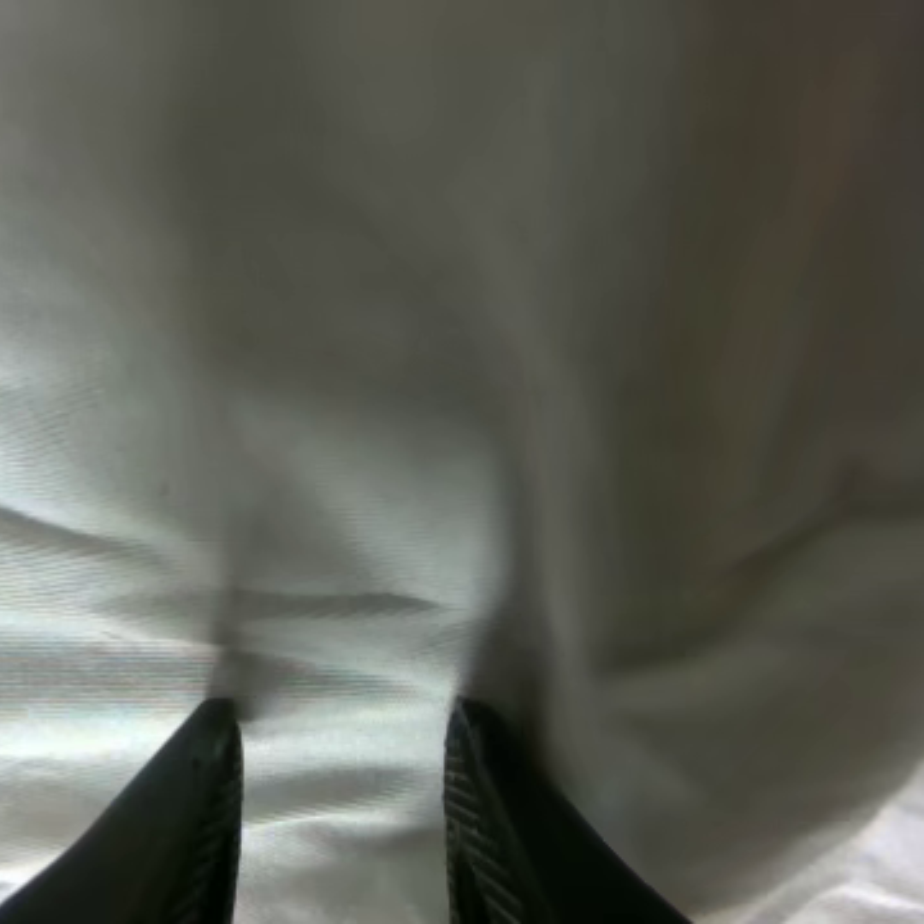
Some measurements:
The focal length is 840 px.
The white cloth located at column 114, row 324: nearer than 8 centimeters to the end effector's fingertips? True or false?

True

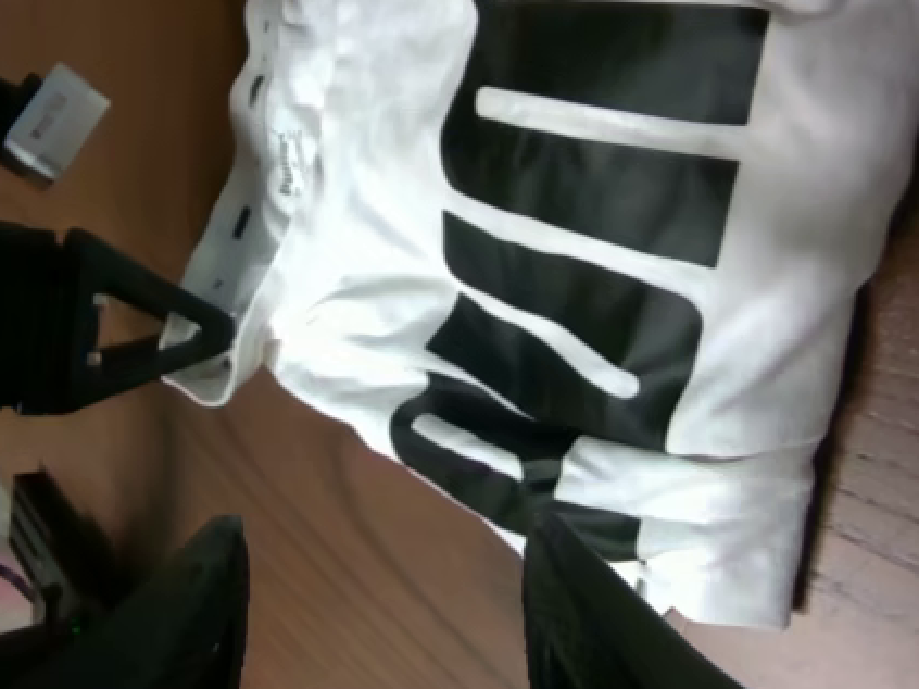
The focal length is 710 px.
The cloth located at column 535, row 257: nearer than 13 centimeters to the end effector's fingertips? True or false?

True

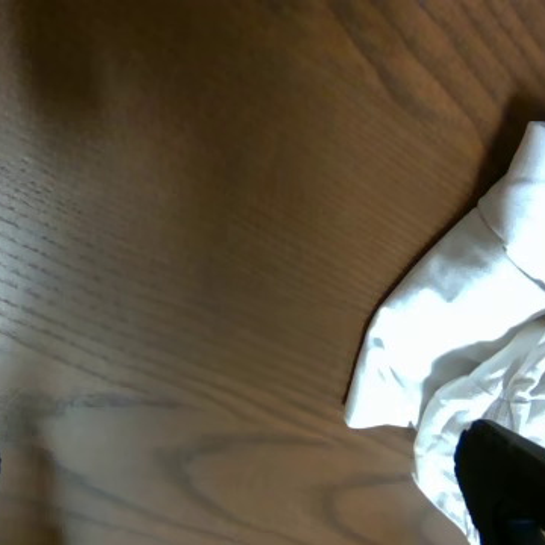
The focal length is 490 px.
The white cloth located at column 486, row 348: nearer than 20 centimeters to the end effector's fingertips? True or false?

False

